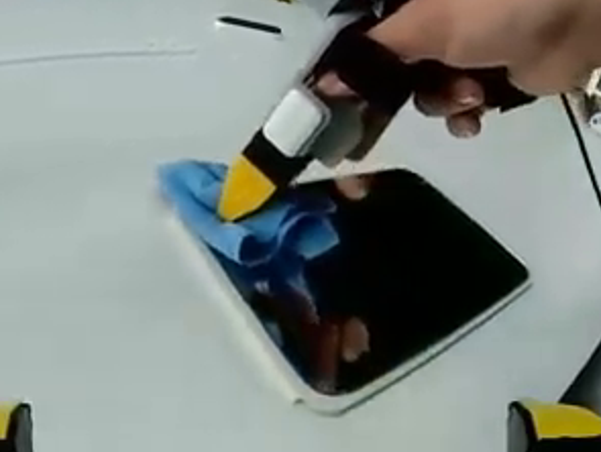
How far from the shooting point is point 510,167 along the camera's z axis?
1.810 ft

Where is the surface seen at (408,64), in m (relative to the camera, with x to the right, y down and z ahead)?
(0.052, -0.076, 0.190)

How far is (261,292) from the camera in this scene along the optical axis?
244 mm

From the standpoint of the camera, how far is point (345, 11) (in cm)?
18.5

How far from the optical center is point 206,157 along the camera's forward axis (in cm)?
35.6

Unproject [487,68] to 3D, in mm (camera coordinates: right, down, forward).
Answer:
(97, -80, 196)

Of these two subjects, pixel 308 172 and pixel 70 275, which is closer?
pixel 70 275

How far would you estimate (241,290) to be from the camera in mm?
242

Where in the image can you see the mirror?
(381, 284)

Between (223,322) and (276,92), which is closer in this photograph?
(223,322)

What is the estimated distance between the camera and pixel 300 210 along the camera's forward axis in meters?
0.245

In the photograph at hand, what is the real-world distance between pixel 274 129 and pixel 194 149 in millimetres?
173

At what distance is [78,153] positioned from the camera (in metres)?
0.319

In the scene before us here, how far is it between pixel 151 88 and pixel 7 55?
9.88 inches

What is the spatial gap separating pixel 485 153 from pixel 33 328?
56.6cm

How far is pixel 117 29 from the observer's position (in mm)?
638

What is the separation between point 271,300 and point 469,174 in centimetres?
33.9

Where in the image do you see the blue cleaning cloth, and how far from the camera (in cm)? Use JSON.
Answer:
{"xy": [259, 222], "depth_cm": 24.8}

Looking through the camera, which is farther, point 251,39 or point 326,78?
point 251,39
